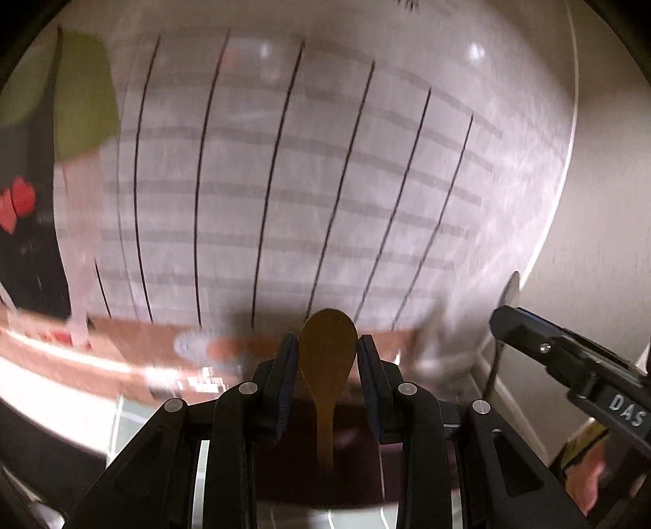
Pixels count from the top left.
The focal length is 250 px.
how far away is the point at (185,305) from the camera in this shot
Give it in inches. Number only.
5.9

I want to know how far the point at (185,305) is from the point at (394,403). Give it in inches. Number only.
5.6

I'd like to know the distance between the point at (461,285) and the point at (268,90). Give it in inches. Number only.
8.3

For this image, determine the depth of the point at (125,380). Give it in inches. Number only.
6.3

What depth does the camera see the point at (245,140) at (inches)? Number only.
4.3

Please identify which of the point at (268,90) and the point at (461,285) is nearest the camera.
point at (268,90)

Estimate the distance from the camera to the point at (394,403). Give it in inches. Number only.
2.9

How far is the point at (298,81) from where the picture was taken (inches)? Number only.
3.8

